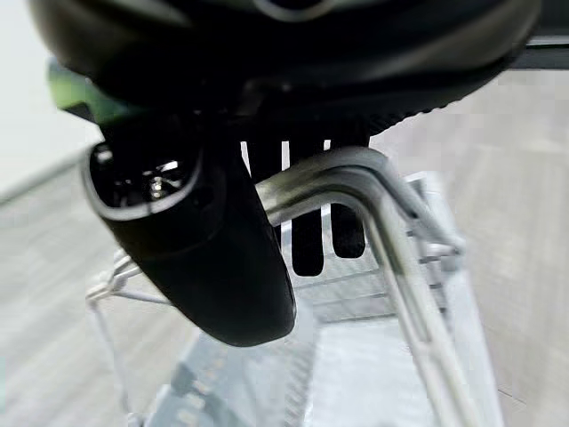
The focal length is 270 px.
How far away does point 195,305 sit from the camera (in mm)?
71

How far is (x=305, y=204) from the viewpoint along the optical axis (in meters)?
0.082

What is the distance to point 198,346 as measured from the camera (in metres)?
0.314

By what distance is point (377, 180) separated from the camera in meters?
0.082

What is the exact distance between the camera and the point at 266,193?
3.27 inches

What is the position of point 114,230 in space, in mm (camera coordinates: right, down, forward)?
(-35, 2, 55)

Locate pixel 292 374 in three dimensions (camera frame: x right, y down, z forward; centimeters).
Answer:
(1.2, 23.3, 41.0)

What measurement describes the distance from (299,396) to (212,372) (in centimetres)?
15.2

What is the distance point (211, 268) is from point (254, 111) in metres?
0.036

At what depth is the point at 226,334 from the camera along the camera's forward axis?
8.3 centimetres

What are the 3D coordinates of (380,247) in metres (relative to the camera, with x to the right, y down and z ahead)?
(0.030, 0.008, 0.083)

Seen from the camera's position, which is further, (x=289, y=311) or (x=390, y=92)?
(x=289, y=311)

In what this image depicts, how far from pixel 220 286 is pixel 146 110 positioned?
0.042m

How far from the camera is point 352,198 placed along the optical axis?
0.265ft

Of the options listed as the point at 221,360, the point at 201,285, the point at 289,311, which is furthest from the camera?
the point at 221,360

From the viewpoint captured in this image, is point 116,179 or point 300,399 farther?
point 300,399

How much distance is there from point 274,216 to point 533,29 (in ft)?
0.234

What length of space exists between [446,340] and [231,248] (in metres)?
0.074

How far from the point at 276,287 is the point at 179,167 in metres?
0.041

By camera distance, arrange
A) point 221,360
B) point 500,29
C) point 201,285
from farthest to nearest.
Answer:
point 221,360
point 201,285
point 500,29

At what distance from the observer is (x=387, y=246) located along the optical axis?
3.22 inches

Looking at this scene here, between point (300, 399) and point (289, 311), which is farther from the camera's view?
point (300, 399)

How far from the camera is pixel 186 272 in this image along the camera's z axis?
0.203 ft
